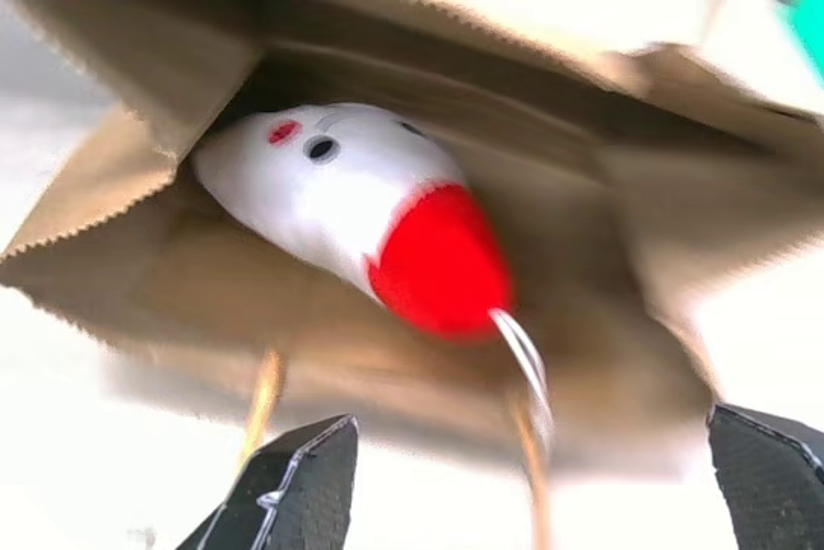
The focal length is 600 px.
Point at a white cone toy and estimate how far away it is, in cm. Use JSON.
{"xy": [356, 206], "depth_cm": 15.0}
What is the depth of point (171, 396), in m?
0.16
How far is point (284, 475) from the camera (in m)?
0.07
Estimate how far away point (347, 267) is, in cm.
15.4
